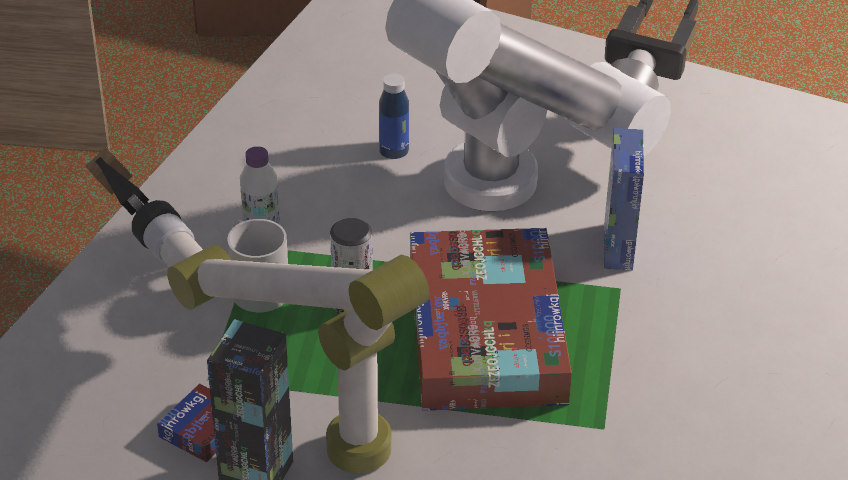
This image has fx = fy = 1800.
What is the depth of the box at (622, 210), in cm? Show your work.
Actual span ≈ 19.0 cm
Edge pixels: (617, 268), (630, 129)
Apparent span = √((630 - 617)² + (268 - 129)²) = 140 px
Depth = focal length · actual span / apparent span = 1800 · 19.0 / 140 = 244.3 cm
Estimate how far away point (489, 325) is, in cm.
226.1
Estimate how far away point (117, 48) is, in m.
3.855
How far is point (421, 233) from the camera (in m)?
2.392
